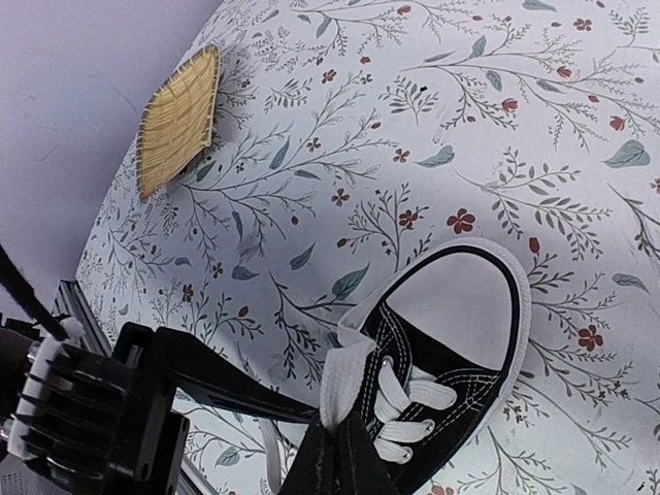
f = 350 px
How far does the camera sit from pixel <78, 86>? 18.6 inches
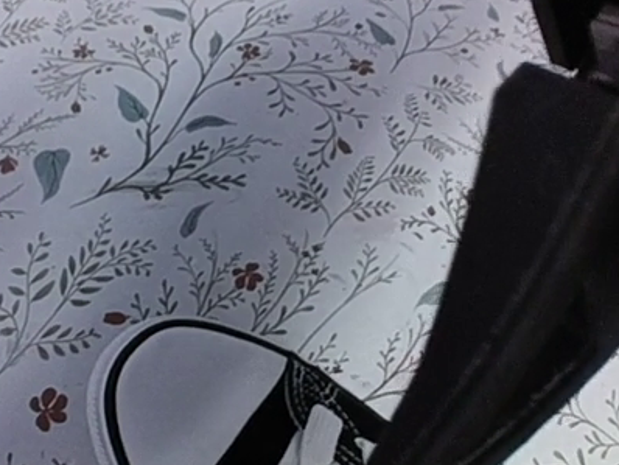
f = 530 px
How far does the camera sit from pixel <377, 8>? 15.4 inches
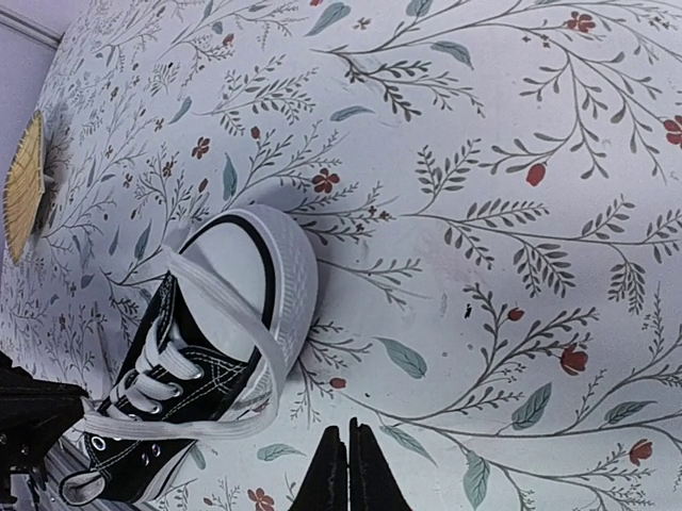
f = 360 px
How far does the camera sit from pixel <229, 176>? 8.3 inches
